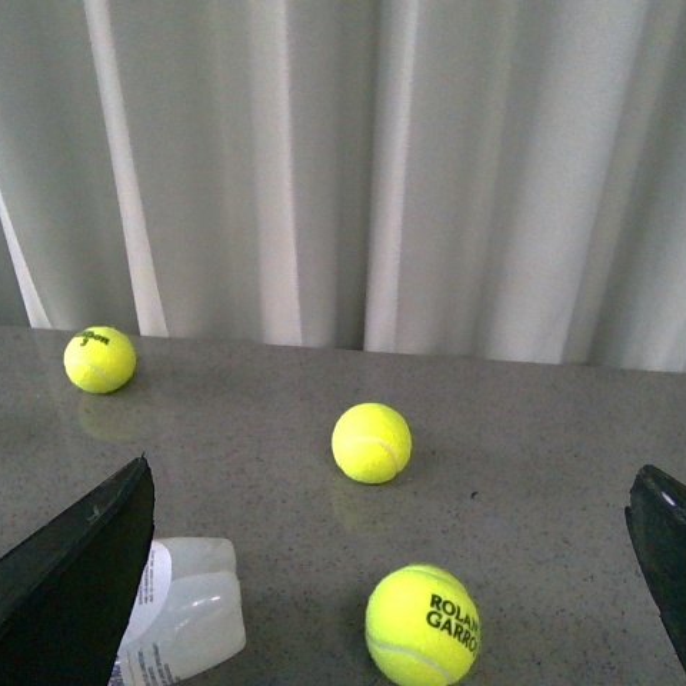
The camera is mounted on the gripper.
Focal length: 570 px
jaw alignment to the ball near (422,613) - 4.0 centimetres to the right and 21.7 centimetres down
the ball near (422,613) forward distance from tips along the gripper's axis - 12.5 centimetres
